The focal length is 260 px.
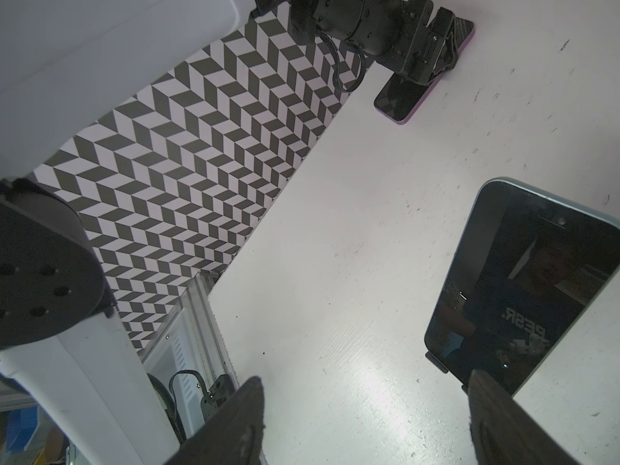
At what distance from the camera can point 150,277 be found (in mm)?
534

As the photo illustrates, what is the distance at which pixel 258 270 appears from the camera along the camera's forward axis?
46.1 cm

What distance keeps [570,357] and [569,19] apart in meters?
0.338

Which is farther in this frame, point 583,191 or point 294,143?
point 294,143

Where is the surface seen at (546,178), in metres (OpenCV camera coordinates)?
(0.238, -0.053, 0.226)

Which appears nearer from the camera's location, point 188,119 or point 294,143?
point 188,119

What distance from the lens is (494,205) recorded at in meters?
0.130

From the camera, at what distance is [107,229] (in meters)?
0.453

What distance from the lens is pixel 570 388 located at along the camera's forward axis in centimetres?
17.7

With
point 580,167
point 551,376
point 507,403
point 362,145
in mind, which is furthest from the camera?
point 362,145

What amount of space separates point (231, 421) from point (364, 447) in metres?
0.280

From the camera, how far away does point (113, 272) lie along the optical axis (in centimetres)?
49.5

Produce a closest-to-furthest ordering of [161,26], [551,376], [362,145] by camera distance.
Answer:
[161,26]
[551,376]
[362,145]

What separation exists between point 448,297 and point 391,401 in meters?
0.163

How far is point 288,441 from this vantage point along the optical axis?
33.8 cm

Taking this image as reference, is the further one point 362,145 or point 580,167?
point 362,145

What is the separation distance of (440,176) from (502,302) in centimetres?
19.4

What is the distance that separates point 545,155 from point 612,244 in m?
0.195

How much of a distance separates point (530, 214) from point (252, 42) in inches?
16.20

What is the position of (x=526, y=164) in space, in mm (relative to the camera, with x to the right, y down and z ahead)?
(228, -68, 240)

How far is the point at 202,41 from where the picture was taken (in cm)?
18.4

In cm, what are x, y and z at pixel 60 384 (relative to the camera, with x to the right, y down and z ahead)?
(-15.1, 8.8, 18.5)

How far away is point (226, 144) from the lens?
45.9 centimetres
